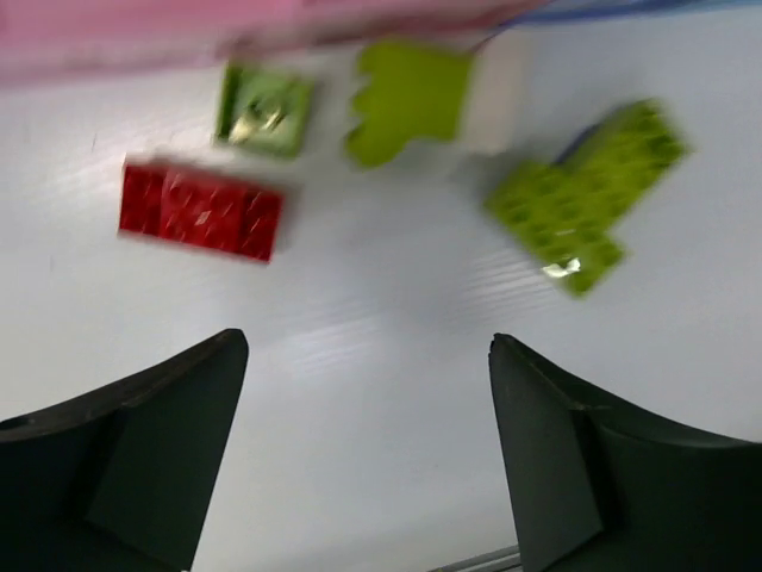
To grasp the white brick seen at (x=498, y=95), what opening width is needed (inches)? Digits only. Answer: 0.9
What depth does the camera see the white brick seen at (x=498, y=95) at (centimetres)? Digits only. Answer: 17.9
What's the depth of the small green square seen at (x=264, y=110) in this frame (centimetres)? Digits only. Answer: 18.1
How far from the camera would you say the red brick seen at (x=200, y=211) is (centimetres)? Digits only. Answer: 19.2
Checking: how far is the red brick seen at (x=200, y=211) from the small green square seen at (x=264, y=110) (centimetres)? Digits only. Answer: 4.9
